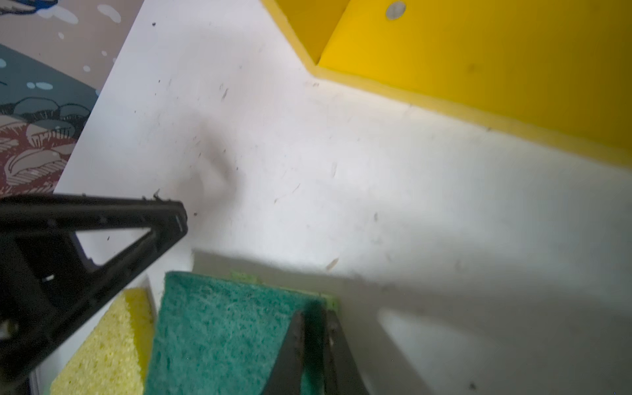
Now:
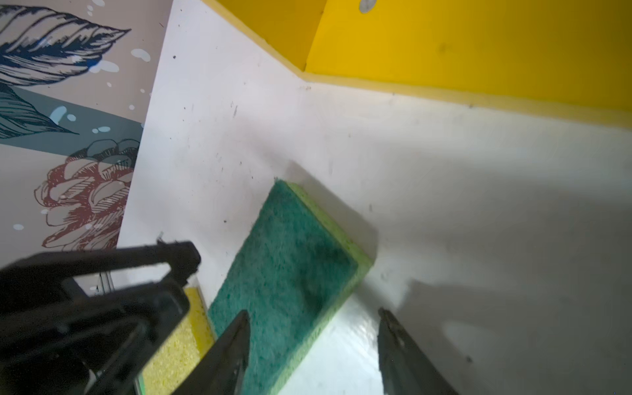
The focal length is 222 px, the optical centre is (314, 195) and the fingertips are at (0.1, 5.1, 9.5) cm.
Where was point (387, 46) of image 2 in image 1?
[413, 56]
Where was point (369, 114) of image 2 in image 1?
[382, 121]
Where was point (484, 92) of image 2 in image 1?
[510, 117]
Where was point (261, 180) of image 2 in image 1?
[247, 173]
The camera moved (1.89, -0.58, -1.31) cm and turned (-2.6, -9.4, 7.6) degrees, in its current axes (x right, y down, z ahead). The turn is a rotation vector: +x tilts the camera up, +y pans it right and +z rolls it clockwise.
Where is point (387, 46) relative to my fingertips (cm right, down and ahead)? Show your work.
In image 1: (413, 56)
Lens distortion: small
Corrected for the turn = (413, 56) rotated by (2.6, 9.4, -7.6) degrees = (441, 12)
Shift in x = 441 - 387 = 54 px
Pixels from centre = 441 - 314 = 127 px
Depth = (focal length * move right - pixels from centre * move ahead) / shift = (222 * 1.89 - 127 * (-1.31)) / 54 = (419.58 - (-166.37)) / 54 = 585.95 / 54 = 10.9 cm
Right of the camera ~ 3.6 cm
Down from the camera ~ -6.8 cm
Offset = (right, down, depth) - fingertips = (3.6, -6.8, 10.9) - (0.1, 5.1, 9.5) = (3.5, -11.9, 1.4) cm
Between the fingers? no
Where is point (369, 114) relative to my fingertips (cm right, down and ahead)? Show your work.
In image 1: (382, 121)
Lens distortion: small
Corrected for the turn = (382, 121) rotated by (2.6, 9.4, -7.6) degrees = (414, 93)
Shift in x = 414 - 369 = 45 px
Pixels from centre = 414 - 314 = 100 px
Depth = (focal length * move right - pixels from centre * move ahead) / shift = (222 * 1.89 - 100 * (-1.31)) / 45 = (419.58 - (-131)) / 45 = 550.58 / 45 = 12.2 cm
Right of the camera ~ 3.1 cm
Down from the camera ~ -4.1 cm
Offset = (right, down, depth) - fingertips = (3.1, -4.1, 12.2) - (0.1, 5.1, 9.5) = (3.0, -9.2, 2.7) cm
Between the fingers? no
